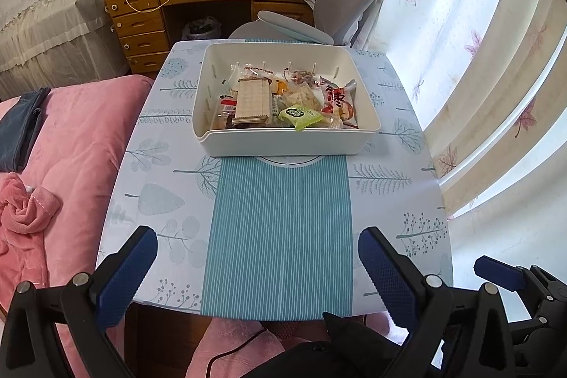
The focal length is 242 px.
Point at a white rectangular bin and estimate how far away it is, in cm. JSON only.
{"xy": [284, 142], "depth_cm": 38.7}
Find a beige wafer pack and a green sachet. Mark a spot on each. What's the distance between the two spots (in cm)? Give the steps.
Beige wafer pack: at (254, 101), depth ≈ 38.8 cm
Green sachet: at (301, 115), depth ≈ 36.4 cm
Gap in the image plane ≈ 7.9 cm
Depth gap = 38.8 - 36.4 = 2.4 cm
Total distance = √(gap in the image plane² + depth gap²) = √(7.9² + 2.4²) = 8.3 cm
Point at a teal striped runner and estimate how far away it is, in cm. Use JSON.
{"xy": [280, 228], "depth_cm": 36.8}
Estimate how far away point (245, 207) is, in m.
0.39
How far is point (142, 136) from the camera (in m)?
0.46
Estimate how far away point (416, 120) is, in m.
0.50
